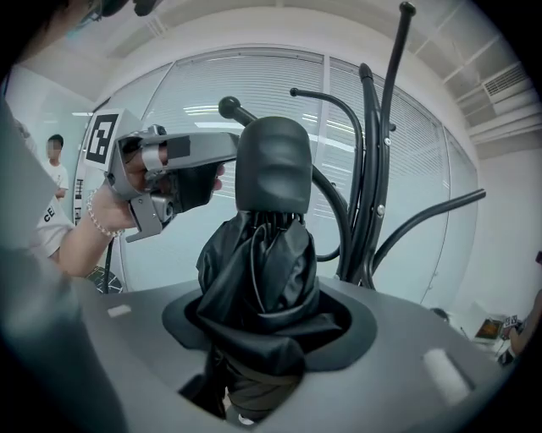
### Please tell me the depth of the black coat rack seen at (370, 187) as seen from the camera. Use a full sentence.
Relative to the camera, the black coat rack seen at (370, 187) sits at a depth of 6.3 in.

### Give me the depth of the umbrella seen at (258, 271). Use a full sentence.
The estimated depth of the umbrella seen at (258, 271) from the camera is 2.8 in.

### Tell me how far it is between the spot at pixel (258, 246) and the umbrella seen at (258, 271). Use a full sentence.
Between the spot at pixel (258, 246) and the umbrella seen at (258, 271), the distance is 0.6 in.

